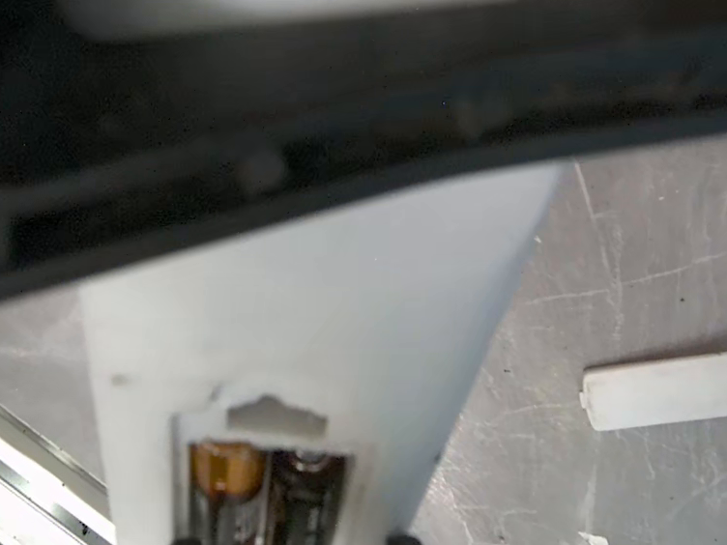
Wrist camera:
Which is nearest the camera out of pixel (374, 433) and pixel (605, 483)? pixel (374, 433)
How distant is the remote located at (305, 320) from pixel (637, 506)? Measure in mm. 269 millimeters
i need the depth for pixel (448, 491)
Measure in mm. 293 millimeters
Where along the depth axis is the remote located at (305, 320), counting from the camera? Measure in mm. 66 millimeters
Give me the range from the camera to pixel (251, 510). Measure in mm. 93 millimeters
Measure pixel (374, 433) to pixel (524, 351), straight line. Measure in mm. 205 millimeters
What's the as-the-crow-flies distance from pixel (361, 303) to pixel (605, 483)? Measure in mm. 257 millimeters
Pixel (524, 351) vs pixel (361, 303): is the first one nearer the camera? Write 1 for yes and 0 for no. 0
